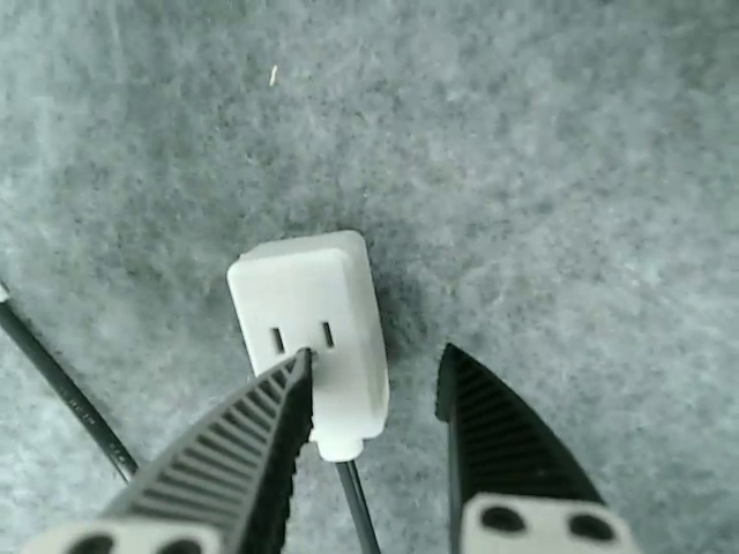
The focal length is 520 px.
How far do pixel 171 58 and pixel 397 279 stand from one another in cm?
7.8

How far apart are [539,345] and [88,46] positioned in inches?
5.41

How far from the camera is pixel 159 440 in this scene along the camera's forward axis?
17.1cm

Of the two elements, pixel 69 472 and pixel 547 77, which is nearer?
pixel 547 77

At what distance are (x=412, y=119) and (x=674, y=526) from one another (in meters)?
0.144

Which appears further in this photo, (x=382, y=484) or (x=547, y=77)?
(x=382, y=484)

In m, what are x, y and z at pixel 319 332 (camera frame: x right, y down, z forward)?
(-0.013, 0.015, 0.140)

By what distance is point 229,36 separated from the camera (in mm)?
122

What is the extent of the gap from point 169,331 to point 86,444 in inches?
2.16

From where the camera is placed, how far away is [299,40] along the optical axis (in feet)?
0.397

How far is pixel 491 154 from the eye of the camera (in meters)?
0.125

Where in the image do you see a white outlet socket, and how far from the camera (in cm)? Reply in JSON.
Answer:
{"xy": [310, 313], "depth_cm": 13.8}

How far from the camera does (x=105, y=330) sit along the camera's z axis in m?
0.158

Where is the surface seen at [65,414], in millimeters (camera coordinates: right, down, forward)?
(-98, 44, 170)

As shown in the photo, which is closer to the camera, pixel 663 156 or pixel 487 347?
pixel 663 156

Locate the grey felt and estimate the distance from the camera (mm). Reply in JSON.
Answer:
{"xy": [554, 173], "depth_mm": 124}

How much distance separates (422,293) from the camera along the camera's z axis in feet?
0.462

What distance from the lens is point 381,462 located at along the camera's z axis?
162 mm

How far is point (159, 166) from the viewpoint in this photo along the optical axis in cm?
13.6
